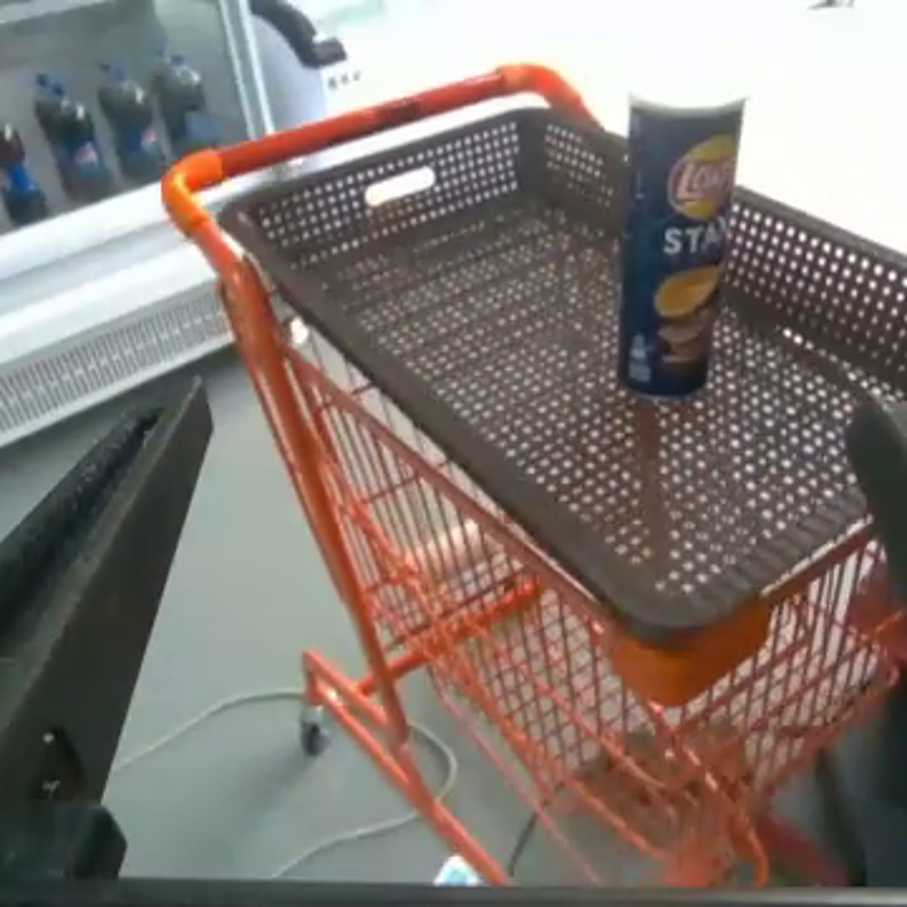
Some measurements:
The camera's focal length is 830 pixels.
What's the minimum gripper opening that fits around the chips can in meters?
approximately 0.050 m

